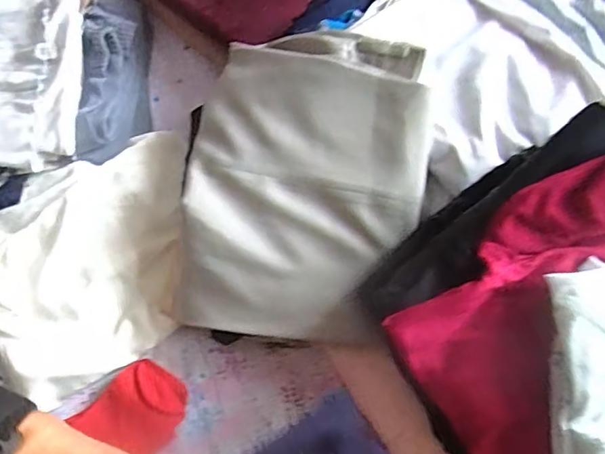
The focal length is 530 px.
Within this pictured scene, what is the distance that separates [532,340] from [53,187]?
544 mm

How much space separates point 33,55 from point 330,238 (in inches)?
16.42

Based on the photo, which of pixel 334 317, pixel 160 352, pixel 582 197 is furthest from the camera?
pixel 160 352

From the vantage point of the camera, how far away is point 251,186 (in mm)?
565

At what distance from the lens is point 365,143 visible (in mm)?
546

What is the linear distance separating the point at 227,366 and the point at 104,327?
0.14 m

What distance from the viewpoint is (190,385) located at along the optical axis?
58.8 cm

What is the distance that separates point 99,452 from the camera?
0.31 metres

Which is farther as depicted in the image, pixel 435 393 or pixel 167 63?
pixel 167 63

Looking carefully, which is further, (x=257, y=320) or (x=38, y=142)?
(x=38, y=142)

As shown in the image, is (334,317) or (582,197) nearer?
(582,197)

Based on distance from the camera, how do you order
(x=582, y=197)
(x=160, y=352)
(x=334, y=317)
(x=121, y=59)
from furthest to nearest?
(x=121, y=59) → (x=160, y=352) → (x=334, y=317) → (x=582, y=197)

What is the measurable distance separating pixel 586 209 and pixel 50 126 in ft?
1.81

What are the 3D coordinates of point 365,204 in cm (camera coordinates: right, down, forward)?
(6.5, -2.4, 55.0)

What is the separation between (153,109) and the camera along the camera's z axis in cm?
69.6

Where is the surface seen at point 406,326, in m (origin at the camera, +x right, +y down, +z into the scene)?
(0.082, 0.078, 0.415)

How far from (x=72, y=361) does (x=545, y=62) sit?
0.61 metres

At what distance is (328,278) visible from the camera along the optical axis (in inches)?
20.86

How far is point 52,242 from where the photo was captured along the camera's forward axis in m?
0.61

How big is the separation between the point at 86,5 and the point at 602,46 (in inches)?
24.79

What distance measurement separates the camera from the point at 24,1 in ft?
2.10

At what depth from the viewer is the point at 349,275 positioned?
53.1cm

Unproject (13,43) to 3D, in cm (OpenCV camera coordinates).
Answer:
(-35.6, -22.6, 65.5)
